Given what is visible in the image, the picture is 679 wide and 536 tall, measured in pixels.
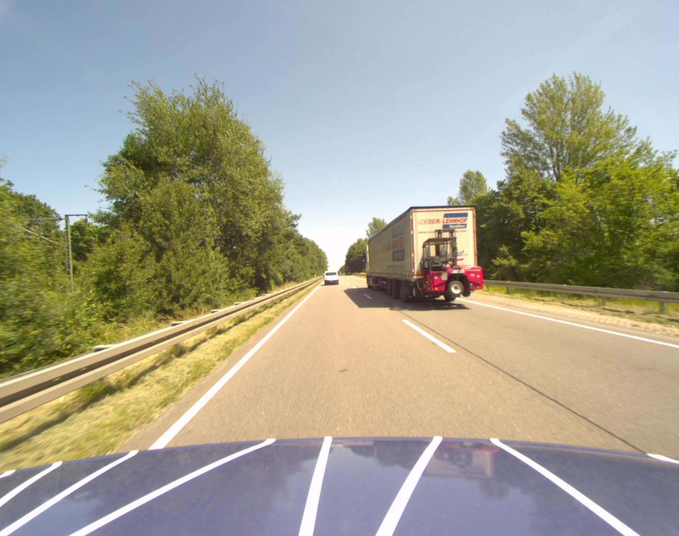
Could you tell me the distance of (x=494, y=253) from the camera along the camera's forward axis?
37.0 ft

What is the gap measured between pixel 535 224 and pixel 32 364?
1218 inches

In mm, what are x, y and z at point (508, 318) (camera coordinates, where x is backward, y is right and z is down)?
(-10423, 5342, 1600)

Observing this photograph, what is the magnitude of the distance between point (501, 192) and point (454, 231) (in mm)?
23518

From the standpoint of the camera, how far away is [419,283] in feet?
39.2

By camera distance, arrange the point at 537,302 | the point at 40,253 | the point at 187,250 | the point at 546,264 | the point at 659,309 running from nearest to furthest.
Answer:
the point at 40,253
the point at 659,309
the point at 187,250
the point at 537,302
the point at 546,264

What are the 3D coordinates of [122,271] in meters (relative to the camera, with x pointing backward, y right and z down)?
(-8.76, -6.01, 0.11)

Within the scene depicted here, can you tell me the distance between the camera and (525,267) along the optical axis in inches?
949

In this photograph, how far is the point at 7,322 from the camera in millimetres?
4672

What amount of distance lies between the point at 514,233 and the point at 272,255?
2148cm

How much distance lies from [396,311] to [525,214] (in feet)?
70.0

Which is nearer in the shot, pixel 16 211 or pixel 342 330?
pixel 16 211

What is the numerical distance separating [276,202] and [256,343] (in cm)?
1710

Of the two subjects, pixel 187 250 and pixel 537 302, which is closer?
pixel 187 250

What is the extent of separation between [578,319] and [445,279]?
4.23m

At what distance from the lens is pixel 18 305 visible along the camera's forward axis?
5047mm

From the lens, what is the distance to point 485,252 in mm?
11271

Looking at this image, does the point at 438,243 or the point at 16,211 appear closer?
the point at 16,211

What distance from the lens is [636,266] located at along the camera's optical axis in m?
14.5

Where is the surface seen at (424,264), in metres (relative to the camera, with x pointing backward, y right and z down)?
(-10.89, 2.81, -0.10)

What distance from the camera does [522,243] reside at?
91.9 ft

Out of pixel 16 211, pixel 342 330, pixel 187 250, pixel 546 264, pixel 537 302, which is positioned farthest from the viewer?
pixel 546 264

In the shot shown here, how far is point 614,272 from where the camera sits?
16.3 metres
